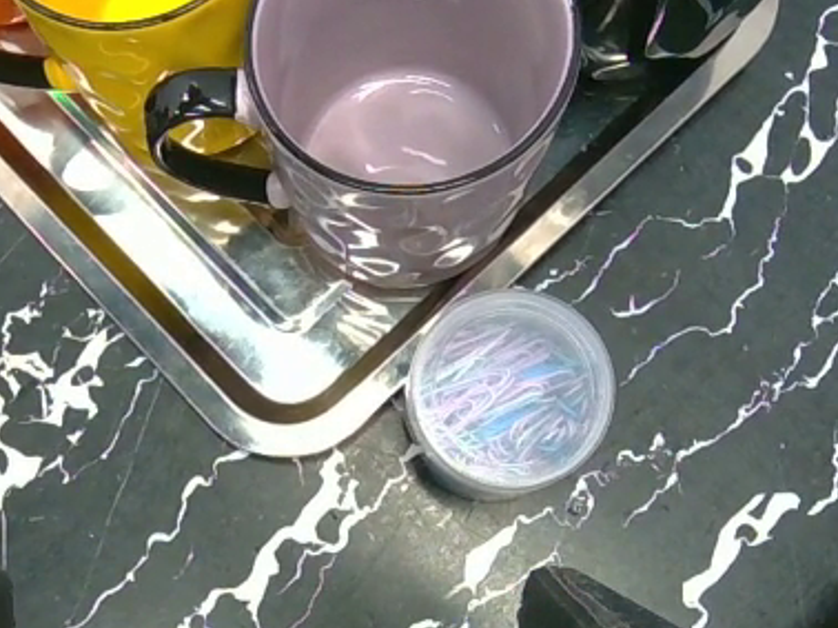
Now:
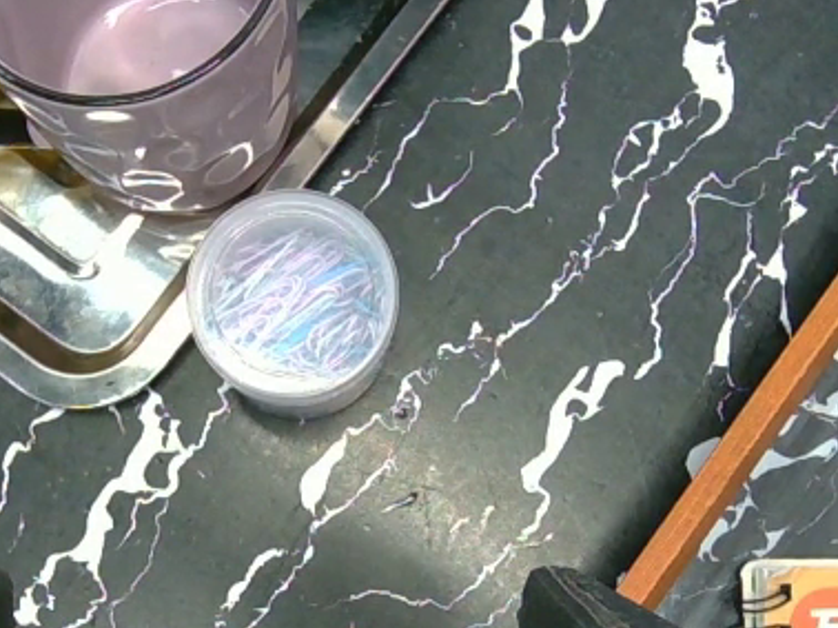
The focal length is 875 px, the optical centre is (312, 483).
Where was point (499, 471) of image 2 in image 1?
[661, 581]
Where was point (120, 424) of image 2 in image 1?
[301, 476]
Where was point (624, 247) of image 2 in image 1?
[815, 385]
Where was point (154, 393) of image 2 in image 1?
[338, 452]
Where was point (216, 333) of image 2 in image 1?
[427, 411]
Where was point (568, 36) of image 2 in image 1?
[788, 175]
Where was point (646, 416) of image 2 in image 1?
[814, 552]
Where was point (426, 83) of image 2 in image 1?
[643, 199]
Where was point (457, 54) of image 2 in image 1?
[677, 176]
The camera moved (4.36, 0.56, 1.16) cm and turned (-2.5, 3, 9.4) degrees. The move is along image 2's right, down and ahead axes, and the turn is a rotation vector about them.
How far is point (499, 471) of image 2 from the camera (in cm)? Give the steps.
In image 1: (661, 581)
Lens distortion: small
With the camera's turn undone = (661, 581) rotated by (2.5, -3, -9.4) degrees = (616, 488)
Shift in x = 616 - 499 = 117 px
Pixels from centre = 616 - 312 = 304 px
Depth = (focal length · move right - pixels from centre · move ahead) / shift = (875 · 4.36 - 304 · 1.16) / 117 = (3815 - 352.64) / 117 = 3462.36 / 117 = 29.6 cm
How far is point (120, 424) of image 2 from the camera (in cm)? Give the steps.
In image 1: (301, 476)
Lens distortion: small
With the camera's turn undone = (301, 476) rotated by (2.5, -3, -9.4) degrees = (251, 444)
Shift in x = 251 - 120 = 131 px
Pixels from centre = 251 - 312 = -61 px
Depth = (focal length · move right - pixels from centre · move ahead) / shift = (875 · 4.36 - (-61) · 1.16) / 131 = (3815 - (-70.76)) / 131 = 3885.76 / 131 = 29.7 cm
